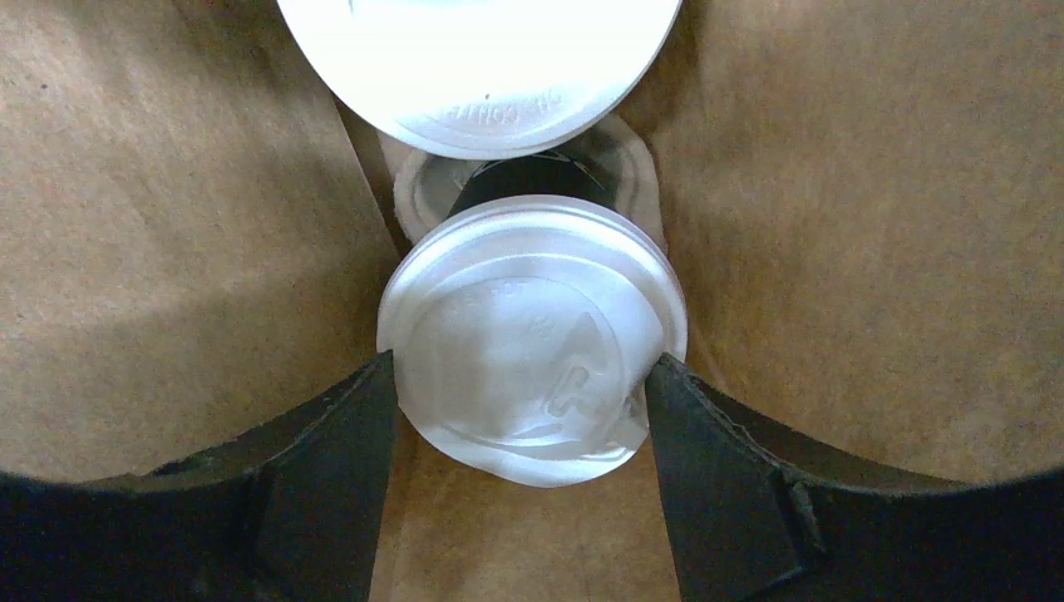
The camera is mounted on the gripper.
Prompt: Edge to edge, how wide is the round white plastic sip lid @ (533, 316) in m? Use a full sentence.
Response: The breadth of the round white plastic sip lid @ (533, 316) is about 0.070 metres.

